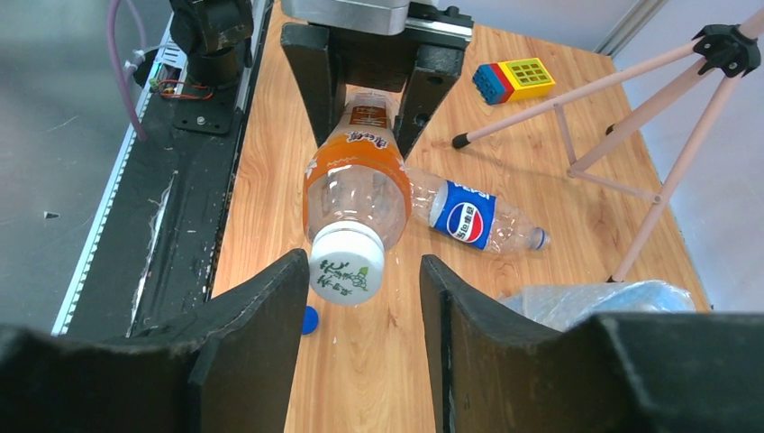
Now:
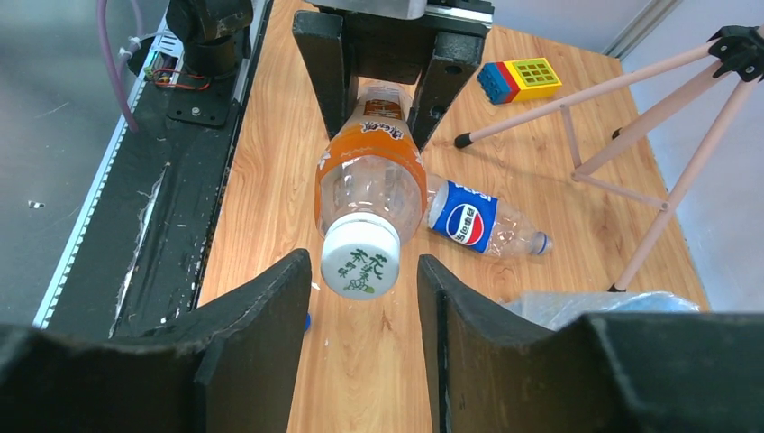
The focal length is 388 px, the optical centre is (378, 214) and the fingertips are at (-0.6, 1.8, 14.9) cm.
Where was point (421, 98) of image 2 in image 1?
[405, 107]
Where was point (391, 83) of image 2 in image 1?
[378, 90]
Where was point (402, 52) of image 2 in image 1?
[387, 62]
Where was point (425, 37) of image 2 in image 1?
[409, 48]
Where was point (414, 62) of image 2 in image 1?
[399, 72]
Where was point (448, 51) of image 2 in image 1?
[429, 63]
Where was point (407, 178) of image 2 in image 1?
[392, 185]
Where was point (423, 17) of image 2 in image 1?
[405, 31]
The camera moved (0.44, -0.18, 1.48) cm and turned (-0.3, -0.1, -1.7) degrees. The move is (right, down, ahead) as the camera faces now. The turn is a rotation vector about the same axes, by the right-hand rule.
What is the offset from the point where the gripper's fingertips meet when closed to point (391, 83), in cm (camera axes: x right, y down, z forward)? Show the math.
In image 1: (378, 90)
Lens distortion: small
Without the rotation = (378, 90) rotated by (0.3, 0.1, 1.7) degrees = (382, 88)
Disparity in x = 382 - 391 = -9 px, too small to triangulate
Depth: about 25.6 cm
Right of the camera = (x - centre x) * depth / focal length = (391 - 378) * 25.6 / 388 = 0.9 cm
Down from the camera = (y - centre y) * depth / focal length = (83 - 214) * 25.6 / 388 = -8.6 cm
Offset = (right, down, depth) - fingertips = (0.9, -8.6, 25.6) - (-0.6, 1.8, 14.9) = (1.5, -10.4, 10.7) cm
Between the fingers? no
